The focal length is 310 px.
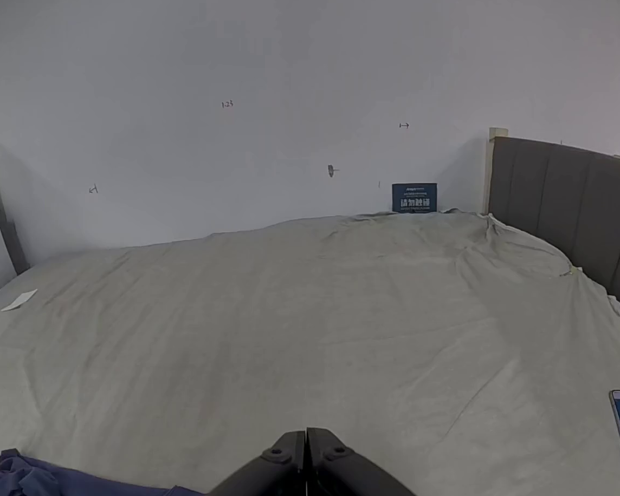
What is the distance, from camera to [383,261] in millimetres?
703

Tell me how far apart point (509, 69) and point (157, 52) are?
129.8cm

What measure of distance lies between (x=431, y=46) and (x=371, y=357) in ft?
3.523

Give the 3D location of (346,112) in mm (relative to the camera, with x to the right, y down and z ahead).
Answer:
(124, -476, 1015)

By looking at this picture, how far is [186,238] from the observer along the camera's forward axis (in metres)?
1.171

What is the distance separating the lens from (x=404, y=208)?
3.708 ft

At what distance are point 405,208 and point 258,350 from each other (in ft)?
2.828

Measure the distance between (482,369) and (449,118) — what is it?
95.2cm

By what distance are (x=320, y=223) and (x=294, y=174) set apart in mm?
212

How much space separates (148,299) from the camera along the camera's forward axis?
0.651 metres

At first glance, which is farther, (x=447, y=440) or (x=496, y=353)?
(x=496, y=353)

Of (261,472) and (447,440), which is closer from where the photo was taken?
(261,472)

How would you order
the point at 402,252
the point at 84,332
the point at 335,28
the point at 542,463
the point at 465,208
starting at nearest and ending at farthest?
the point at 542,463
the point at 84,332
the point at 402,252
the point at 335,28
the point at 465,208

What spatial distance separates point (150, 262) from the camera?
895mm

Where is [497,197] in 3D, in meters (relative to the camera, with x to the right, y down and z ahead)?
(0.636, -0.193, 0.929)

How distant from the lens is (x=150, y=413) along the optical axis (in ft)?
1.118

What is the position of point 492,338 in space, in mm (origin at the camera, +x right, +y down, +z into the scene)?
(286, 132, 411)

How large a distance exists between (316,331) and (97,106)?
48.03 inches

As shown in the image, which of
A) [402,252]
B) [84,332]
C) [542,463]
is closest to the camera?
[542,463]

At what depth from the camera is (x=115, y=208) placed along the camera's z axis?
3.686 ft

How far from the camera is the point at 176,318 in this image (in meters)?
0.559

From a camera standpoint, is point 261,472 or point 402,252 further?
point 402,252

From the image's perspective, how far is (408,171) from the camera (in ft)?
3.553
